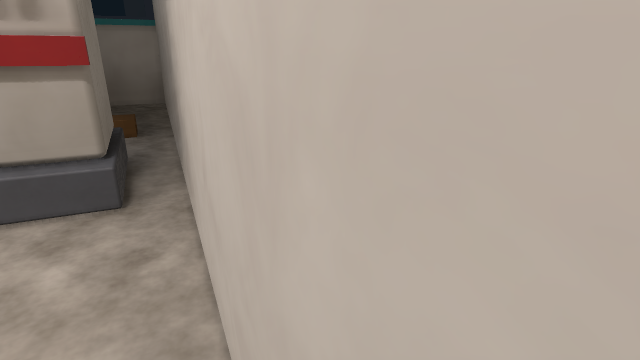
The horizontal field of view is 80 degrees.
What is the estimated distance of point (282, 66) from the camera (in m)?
0.407

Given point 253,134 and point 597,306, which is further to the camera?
point 253,134

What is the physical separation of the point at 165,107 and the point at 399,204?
5.409m

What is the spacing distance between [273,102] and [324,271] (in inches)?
8.27

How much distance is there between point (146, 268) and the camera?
1.801m

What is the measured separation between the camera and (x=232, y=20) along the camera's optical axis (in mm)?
608

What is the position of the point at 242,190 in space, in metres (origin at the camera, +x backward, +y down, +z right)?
(-0.717, 0.020, -0.147)

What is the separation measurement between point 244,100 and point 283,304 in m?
0.316

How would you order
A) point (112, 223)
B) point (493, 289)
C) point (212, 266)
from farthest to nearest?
point (112, 223) > point (212, 266) > point (493, 289)

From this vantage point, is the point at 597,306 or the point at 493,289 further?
the point at 493,289

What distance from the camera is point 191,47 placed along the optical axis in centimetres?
123.1

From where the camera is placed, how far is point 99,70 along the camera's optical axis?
2561 millimetres

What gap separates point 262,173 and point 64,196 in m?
2.159

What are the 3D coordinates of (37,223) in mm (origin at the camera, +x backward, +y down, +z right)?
(-2164, 248, -1612)

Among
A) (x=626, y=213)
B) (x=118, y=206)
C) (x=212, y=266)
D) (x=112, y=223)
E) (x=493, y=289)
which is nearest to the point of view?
(x=626, y=213)

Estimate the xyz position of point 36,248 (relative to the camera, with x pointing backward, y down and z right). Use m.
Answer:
(-1.931, 0.349, -1.443)

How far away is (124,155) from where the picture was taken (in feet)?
9.537

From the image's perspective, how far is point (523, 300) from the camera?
6.21 inches

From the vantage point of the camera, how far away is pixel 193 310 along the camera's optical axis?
1548 mm

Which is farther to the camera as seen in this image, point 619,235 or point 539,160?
point 539,160

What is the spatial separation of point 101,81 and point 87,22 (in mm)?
400

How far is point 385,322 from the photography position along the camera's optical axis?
0.883ft

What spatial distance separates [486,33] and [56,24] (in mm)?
2493
